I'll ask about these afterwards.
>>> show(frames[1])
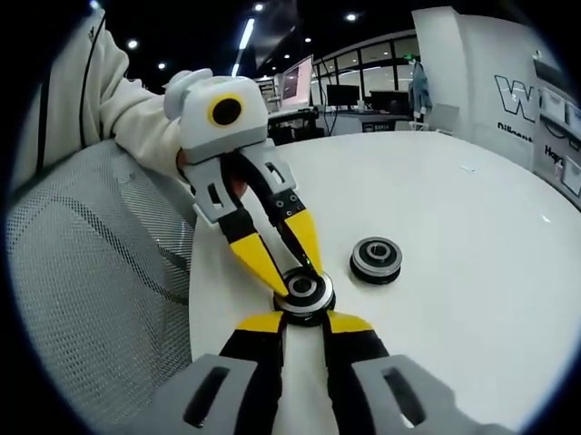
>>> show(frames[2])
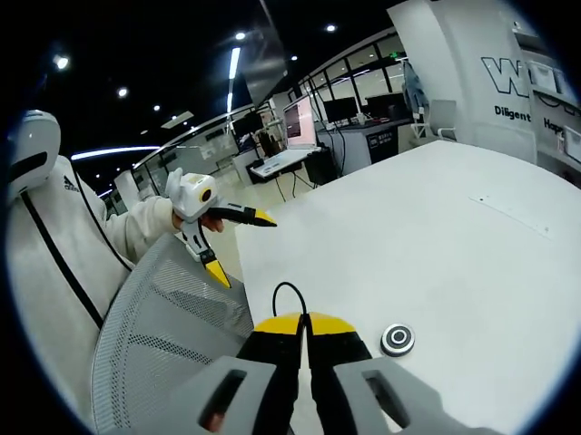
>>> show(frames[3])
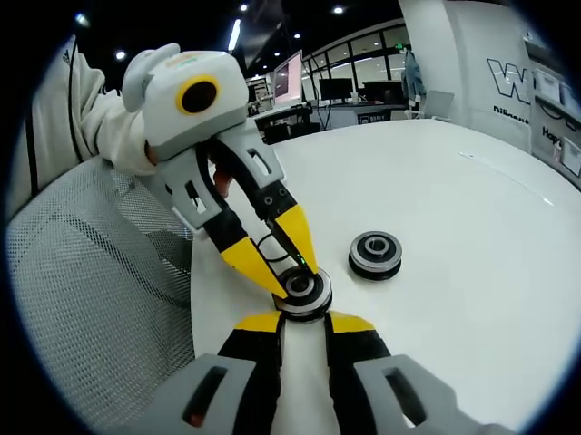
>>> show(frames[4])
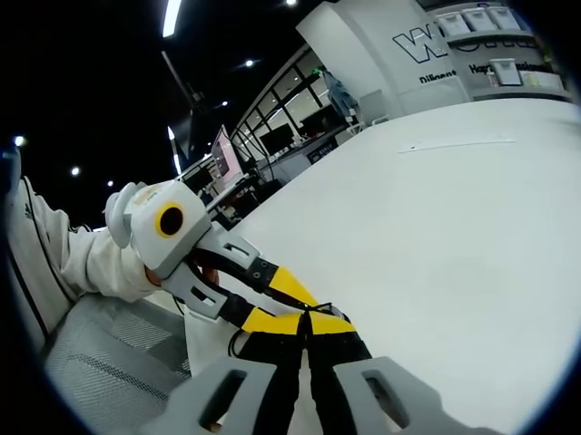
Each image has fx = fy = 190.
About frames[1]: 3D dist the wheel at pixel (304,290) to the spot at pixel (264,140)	13.2 cm
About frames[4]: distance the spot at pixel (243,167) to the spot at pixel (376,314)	73.3 cm
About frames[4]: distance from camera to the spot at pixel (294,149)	242.2 cm
